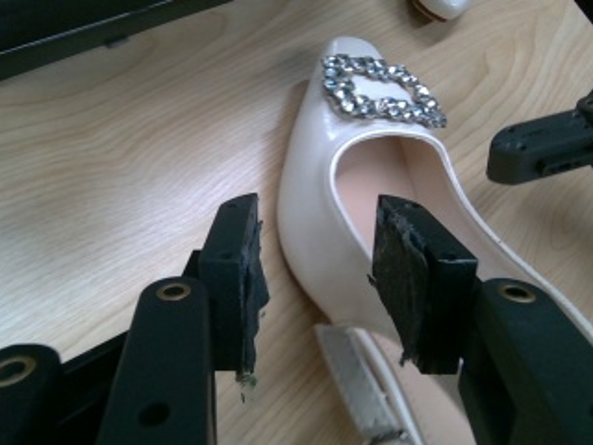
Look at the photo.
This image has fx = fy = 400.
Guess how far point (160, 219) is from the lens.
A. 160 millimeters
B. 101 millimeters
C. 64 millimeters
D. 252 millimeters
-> A. 160 millimeters
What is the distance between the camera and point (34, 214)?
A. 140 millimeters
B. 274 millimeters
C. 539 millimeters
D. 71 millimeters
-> A. 140 millimeters
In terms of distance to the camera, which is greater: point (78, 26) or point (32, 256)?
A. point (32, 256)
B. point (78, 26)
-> B. point (78, 26)
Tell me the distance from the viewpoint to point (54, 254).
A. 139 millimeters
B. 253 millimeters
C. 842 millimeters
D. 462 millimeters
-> A. 139 millimeters
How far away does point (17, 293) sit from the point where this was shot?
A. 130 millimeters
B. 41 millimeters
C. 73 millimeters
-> A. 130 millimeters
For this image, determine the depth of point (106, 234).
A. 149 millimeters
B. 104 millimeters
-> A. 149 millimeters
